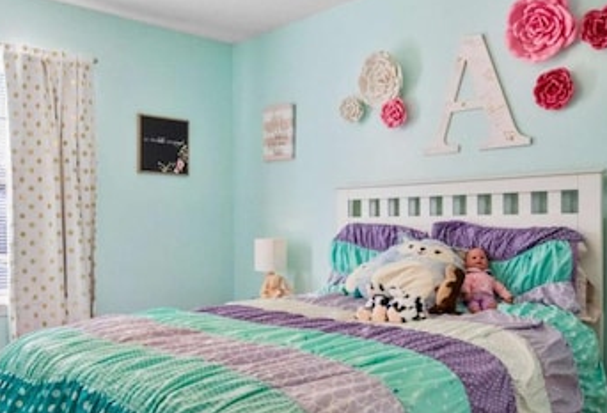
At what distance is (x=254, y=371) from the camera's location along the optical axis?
152 cm

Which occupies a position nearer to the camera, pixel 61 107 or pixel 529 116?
pixel 529 116

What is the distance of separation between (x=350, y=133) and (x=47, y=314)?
217 centimetres

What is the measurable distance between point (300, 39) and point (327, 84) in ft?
1.39

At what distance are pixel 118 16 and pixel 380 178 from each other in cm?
204

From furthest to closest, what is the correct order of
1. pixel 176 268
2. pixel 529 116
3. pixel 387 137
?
pixel 176 268 → pixel 387 137 → pixel 529 116

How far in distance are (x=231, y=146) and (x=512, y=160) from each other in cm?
224

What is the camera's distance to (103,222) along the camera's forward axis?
3720 mm

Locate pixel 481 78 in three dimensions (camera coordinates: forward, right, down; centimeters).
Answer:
(303, 92, -66)

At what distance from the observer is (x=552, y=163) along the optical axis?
9.12 ft

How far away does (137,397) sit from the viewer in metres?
1.40

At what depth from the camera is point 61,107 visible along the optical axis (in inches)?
137

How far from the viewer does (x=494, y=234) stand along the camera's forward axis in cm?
275

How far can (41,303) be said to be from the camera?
3352mm

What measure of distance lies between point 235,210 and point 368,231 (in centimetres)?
154

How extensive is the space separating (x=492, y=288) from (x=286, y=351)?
3.82 ft

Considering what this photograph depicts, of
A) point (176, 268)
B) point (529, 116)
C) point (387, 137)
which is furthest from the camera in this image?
point (176, 268)

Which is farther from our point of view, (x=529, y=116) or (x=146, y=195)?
(x=146, y=195)

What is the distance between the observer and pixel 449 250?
2692 mm

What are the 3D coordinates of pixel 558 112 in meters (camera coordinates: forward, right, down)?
(2.78, 1.21, -0.44)

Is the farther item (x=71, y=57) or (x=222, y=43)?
(x=222, y=43)

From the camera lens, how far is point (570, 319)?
89.3 inches

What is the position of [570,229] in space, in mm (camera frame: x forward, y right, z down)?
(2558, 1177, 105)
